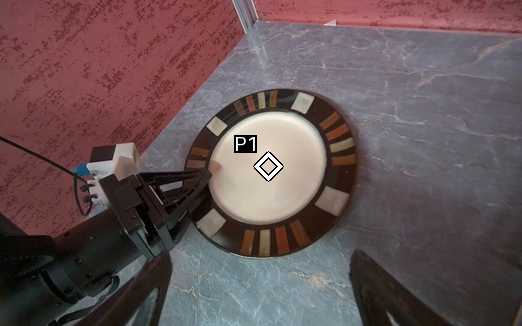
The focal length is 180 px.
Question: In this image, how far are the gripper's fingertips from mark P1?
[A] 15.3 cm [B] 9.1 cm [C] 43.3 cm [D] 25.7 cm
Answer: A

